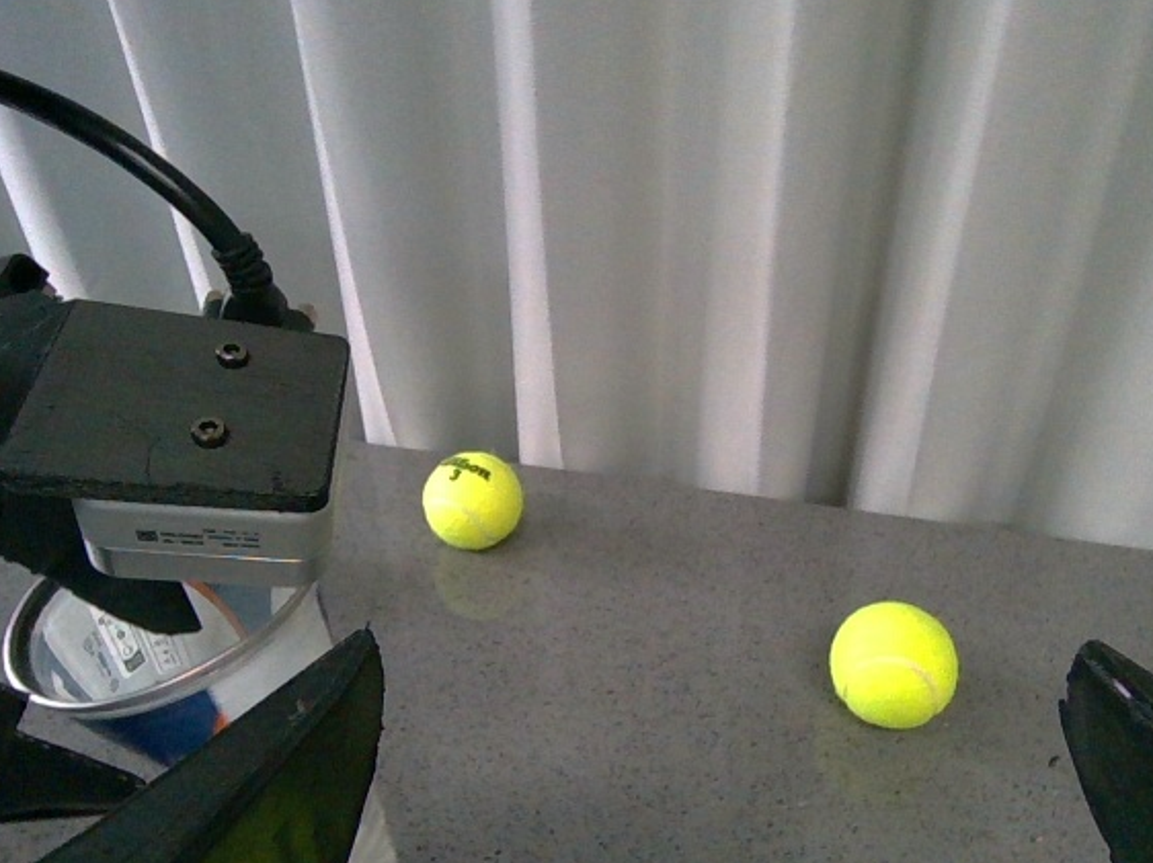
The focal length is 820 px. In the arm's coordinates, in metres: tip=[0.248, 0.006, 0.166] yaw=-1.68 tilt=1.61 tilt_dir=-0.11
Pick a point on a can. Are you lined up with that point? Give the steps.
Can: pixel (156, 691)
Spot straight below the gripper: below the image
Offset right in the image ~ -0.127 m
Offset up in the image ~ 0.072 m
Image right, in the arm's axes = (cos(yaw), sin(yaw)) = (cos(-1.68), sin(-1.68)) = (-0.109, -0.994)
Image up, in the arm's axes = (-sin(yaw), cos(yaw)) = (0.994, -0.109)
Move = offset right * image right + offset up * image up = -0.127 * (-0.109, -0.994) + 0.072 * (0.994, -0.109) = (0.085, 0.118) m
Target = tip + move = (0.248, 0.006) + (0.085, 0.118) = (0.333, 0.124) m
Length of the move = sqrt(0.085**2 + 0.118**2) = 0.145 m
Lined up (within 0.02 m)? 0.145 >= 0.02, so no
